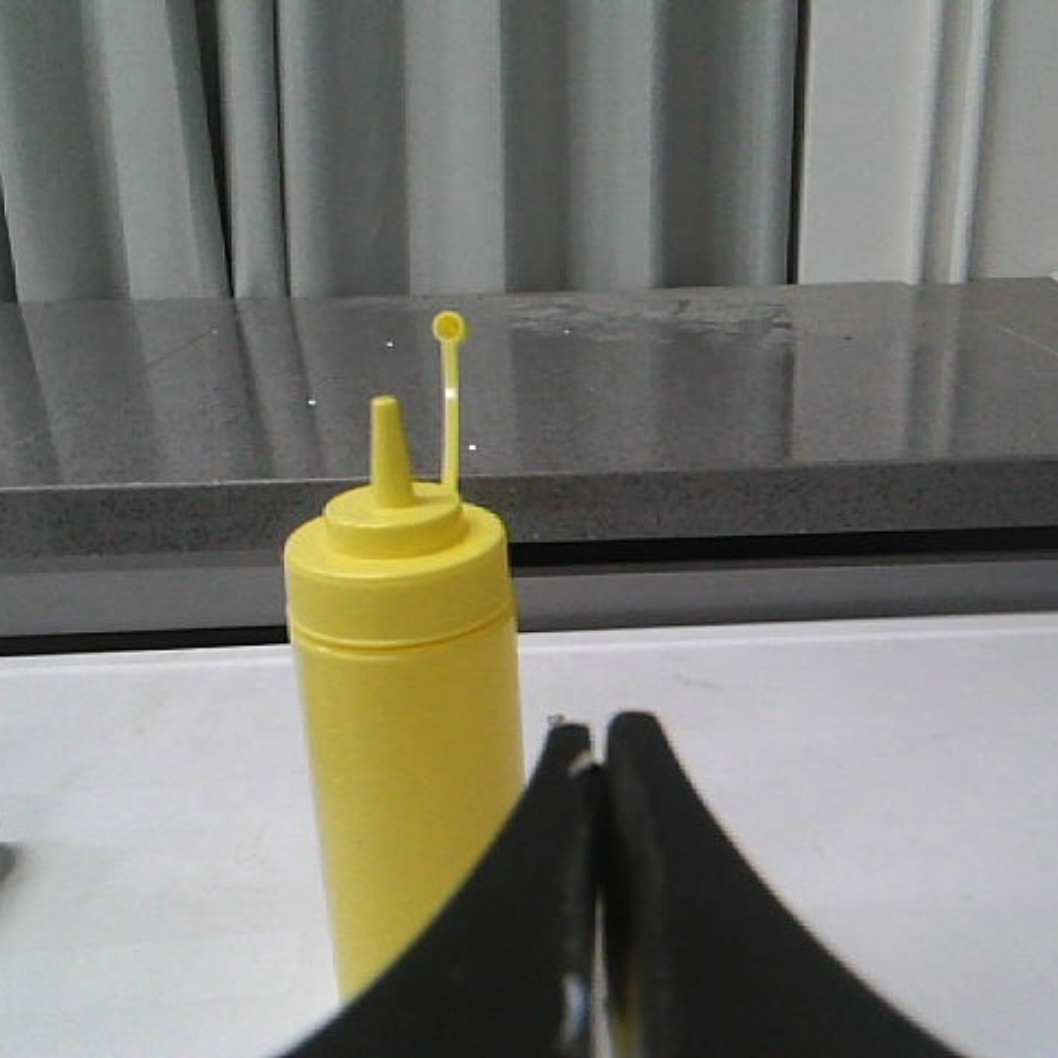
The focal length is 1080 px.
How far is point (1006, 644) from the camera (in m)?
0.584
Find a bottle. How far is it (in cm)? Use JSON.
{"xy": [400, 596], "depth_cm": 28.2}
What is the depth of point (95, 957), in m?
0.380
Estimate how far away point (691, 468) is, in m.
0.577
